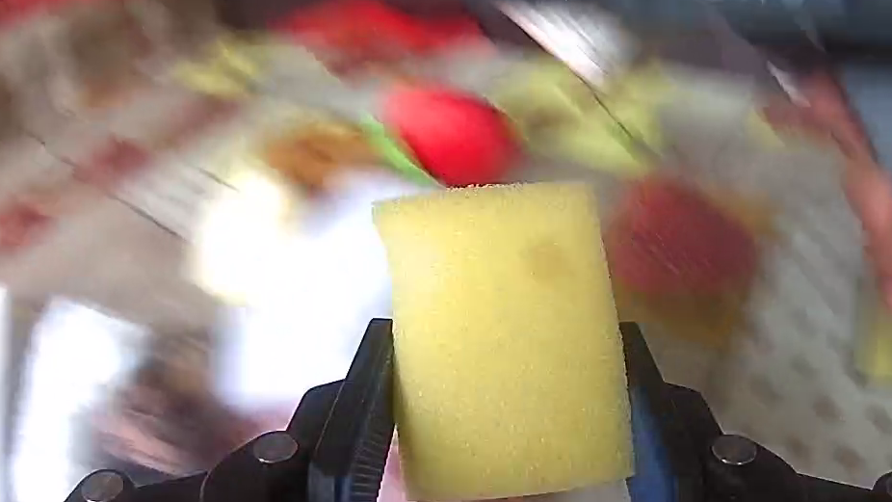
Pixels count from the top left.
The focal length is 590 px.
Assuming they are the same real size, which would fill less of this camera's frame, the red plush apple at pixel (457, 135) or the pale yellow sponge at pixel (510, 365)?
The red plush apple.
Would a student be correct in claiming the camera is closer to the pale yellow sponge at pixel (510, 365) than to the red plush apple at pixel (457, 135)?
Yes.
